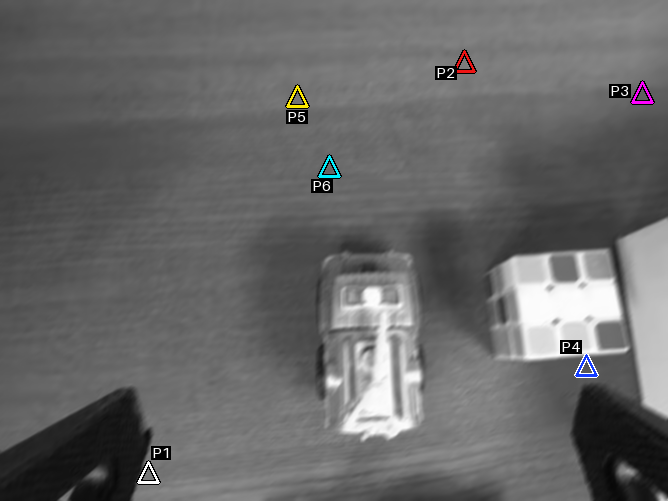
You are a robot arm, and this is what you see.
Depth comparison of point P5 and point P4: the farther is point P5.
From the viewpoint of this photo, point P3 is 32.5 centimeters away.
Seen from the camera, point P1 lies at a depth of 28.3 centimeters.
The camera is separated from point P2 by 34.0 centimeters.
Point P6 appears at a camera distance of 32.5 centimeters.
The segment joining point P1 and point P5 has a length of 27.2 centimeters.
